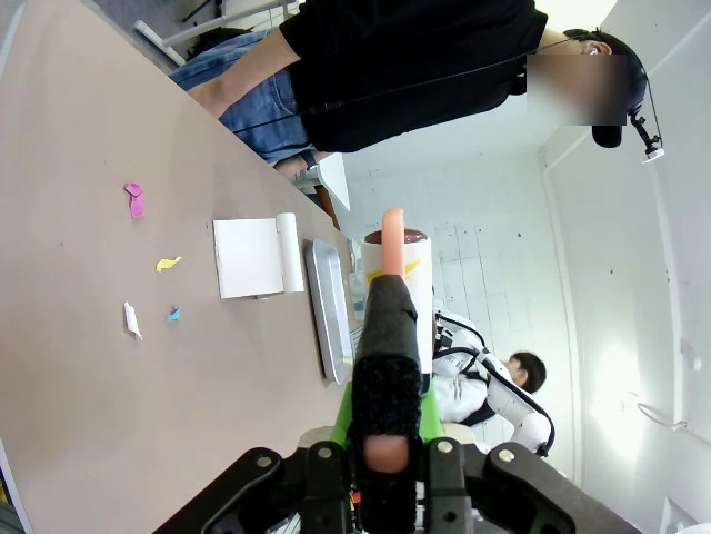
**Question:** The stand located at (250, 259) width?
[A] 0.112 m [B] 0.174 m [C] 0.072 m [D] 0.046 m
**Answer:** A

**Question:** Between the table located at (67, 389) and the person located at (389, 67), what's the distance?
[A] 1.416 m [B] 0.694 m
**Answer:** B

